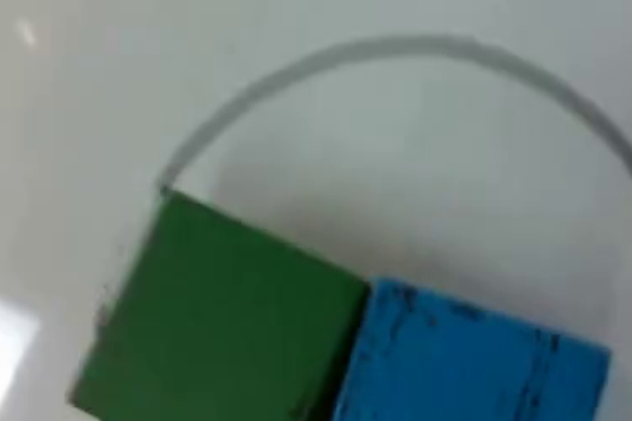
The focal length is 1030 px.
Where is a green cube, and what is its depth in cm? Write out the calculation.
Pixel: (220, 355)
Edge pixels: (120, 299), (331, 402)
Size in pixels = √((331 - 120)² + (402 - 299)²) = 235 px
Physical size ≈ 5.0 cm
Distance from the camera = focal length · physical size / size in pixels = 1030 · 5.0 / 235 = 21.9 cm
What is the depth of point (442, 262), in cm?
26.1
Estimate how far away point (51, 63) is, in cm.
29.4
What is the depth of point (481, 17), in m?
0.273
